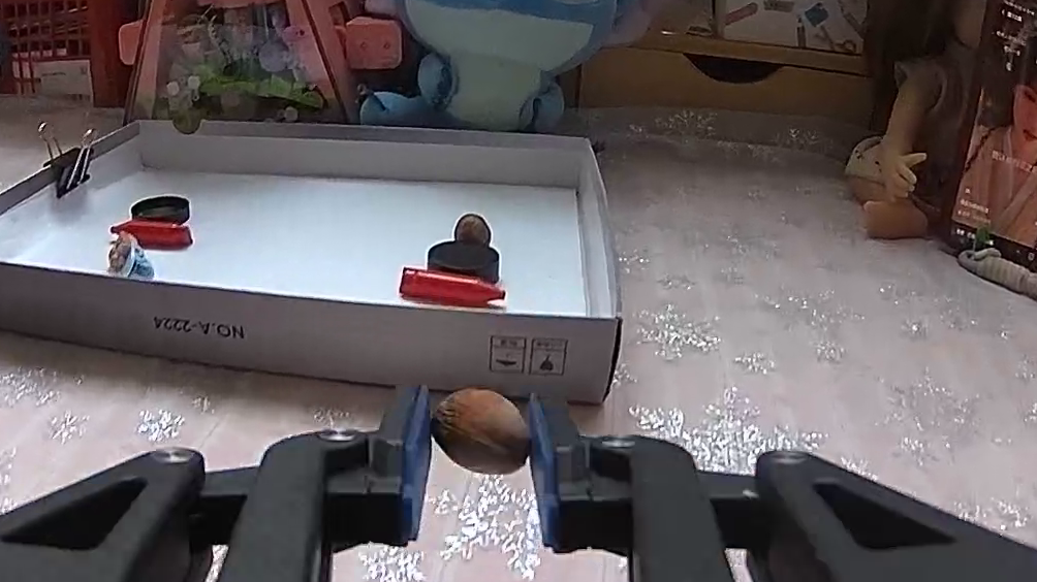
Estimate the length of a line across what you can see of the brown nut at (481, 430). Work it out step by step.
True span ≈ 1.4 cm
Edge pixels: (481, 388), (481, 474)
Span in the image = 474 - 388 = 86 px
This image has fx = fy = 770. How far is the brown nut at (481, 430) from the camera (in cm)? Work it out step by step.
Depth = focal length · true span / span in the image = 770 · 1.4 / 86 = 12.5 cm
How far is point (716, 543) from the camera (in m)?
0.07
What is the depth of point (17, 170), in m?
0.48
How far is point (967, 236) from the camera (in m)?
0.41
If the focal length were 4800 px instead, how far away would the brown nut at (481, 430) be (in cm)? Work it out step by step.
Depth = focal length · true span / span in the image = 4800 · 1.4 / 86 = 78.1 cm
